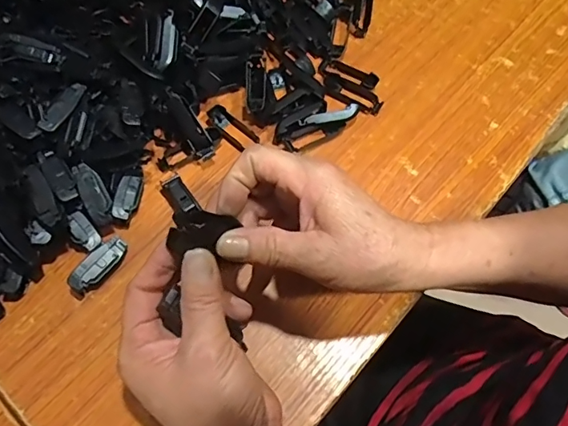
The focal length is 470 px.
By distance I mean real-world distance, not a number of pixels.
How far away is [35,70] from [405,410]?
16.10 inches

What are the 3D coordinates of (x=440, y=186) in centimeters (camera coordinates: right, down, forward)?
(13.1, -2.2, 39.6)

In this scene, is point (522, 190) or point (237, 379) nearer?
point (237, 379)

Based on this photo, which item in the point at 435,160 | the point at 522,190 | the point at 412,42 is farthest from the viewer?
the point at 522,190

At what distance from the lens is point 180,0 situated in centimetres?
44.0

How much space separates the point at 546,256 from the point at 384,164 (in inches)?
5.97

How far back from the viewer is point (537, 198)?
684 mm

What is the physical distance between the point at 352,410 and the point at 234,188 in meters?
0.279

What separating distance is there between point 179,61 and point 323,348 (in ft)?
0.881

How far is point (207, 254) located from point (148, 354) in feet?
0.211

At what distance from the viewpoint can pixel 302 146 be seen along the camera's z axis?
0.406 m

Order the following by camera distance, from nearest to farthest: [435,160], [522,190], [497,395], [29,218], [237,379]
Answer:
1. [237,379]
2. [497,395]
3. [29,218]
4. [435,160]
5. [522,190]

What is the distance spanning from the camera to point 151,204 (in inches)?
15.20

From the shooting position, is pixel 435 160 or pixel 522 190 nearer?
pixel 435 160

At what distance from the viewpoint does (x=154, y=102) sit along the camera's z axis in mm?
393

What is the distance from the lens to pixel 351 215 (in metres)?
0.263

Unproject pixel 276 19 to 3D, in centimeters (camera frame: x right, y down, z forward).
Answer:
(-0.7, -18.4, 44.9)

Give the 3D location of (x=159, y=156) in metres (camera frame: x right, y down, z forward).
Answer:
(-0.105, -0.048, 0.400)

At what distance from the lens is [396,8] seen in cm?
48.0

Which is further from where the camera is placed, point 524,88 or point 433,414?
point 524,88

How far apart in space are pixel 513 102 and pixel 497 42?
2.82 inches

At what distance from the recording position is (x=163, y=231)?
372 mm

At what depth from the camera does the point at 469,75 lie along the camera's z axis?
44.5 cm
